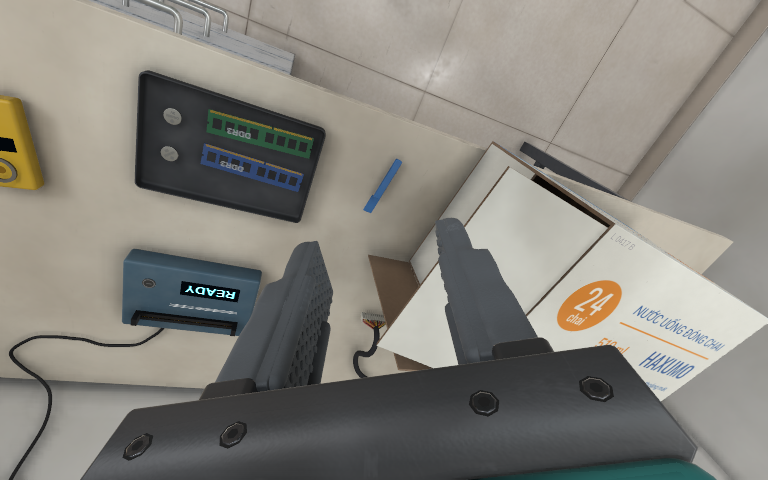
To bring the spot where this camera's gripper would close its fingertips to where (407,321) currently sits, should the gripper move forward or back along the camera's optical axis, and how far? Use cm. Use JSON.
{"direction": "forward", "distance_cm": 22.4}

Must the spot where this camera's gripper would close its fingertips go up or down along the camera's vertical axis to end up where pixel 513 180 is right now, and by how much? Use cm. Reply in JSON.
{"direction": "up", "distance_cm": 6.0}

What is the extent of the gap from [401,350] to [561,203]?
9.00 inches

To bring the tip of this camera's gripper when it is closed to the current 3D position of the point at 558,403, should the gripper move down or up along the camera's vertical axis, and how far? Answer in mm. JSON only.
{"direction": "down", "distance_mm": 18}

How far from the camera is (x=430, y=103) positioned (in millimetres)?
1264

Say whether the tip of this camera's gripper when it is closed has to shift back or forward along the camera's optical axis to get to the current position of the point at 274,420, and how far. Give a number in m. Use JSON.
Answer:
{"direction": "back", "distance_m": 0.092}

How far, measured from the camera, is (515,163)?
18.73 inches

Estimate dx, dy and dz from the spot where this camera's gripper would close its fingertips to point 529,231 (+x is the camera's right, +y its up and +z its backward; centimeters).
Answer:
(14.0, 1.6, -17.7)

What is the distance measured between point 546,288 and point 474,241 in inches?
3.97

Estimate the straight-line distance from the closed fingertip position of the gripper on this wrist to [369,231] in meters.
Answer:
0.435

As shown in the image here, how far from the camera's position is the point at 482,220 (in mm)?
323

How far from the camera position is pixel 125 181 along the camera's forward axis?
46.9cm

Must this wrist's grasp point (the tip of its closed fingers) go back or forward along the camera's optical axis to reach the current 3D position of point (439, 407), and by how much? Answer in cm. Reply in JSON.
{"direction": "back", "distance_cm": 9.6}

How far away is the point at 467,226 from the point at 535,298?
0.392 feet

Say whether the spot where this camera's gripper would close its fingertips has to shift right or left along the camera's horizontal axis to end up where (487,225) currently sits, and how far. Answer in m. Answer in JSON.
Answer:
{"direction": "right", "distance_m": 0.098}

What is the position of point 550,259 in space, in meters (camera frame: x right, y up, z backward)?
(0.166, -0.019, -0.346)

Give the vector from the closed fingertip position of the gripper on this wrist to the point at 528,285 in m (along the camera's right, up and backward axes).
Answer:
(0.151, -0.039, -0.207)

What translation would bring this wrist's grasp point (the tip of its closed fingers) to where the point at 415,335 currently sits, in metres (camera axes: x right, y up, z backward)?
(0.036, -0.099, -0.234)

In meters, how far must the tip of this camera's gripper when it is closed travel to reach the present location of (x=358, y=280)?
0.493

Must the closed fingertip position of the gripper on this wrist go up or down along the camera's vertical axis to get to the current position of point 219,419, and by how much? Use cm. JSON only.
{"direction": "down", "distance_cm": 2.5}
